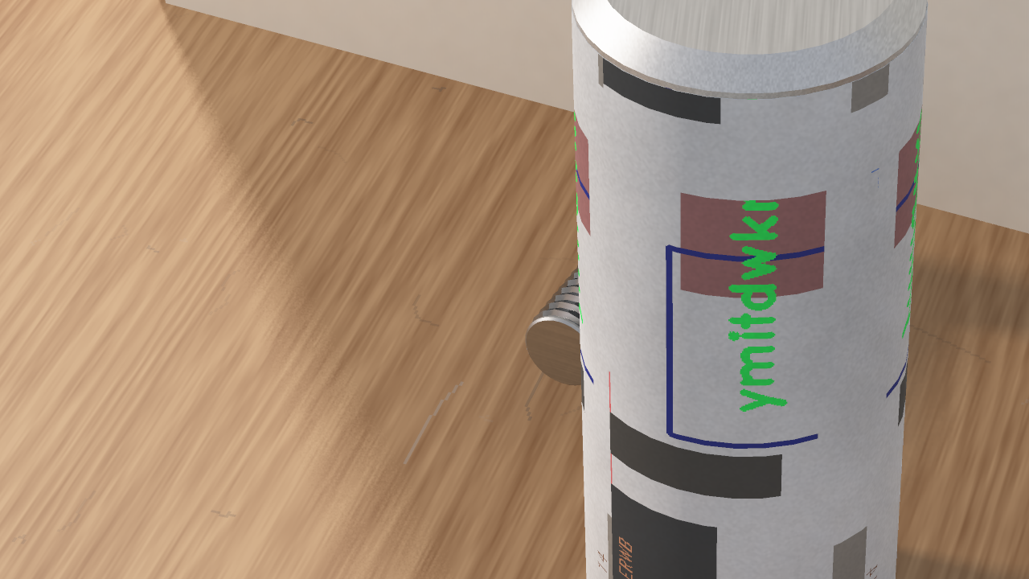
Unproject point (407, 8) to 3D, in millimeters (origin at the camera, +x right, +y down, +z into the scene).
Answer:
(-23, -61, 677)

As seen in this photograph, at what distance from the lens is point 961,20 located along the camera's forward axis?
0.610 m

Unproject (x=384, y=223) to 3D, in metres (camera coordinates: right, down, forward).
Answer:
(-0.027, -0.014, 0.642)

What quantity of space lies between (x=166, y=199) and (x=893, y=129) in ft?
0.753

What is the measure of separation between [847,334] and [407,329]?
154 mm

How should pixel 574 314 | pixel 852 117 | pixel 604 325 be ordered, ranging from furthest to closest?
pixel 574 314, pixel 604 325, pixel 852 117

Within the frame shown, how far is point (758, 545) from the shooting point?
0.500m

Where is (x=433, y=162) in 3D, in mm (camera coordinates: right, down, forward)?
(-17, -27, 659)

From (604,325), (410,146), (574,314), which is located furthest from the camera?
(410,146)

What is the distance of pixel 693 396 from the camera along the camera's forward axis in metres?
0.483

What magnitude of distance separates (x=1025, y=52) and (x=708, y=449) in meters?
0.155

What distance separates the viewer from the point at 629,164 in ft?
1.519

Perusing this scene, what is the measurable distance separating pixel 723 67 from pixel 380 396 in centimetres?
17.0

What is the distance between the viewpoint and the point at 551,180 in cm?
65.2

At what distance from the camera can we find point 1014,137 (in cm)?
62.0

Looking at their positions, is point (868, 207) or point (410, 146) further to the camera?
point (410, 146)

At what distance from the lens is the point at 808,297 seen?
1.543 feet

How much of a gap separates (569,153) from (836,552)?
6.86 inches

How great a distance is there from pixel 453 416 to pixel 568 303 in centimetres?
3.5

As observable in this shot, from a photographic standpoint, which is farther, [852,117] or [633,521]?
[633,521]

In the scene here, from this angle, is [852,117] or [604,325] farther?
[604,325]

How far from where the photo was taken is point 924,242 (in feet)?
2.071

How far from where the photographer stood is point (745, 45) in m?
0.449
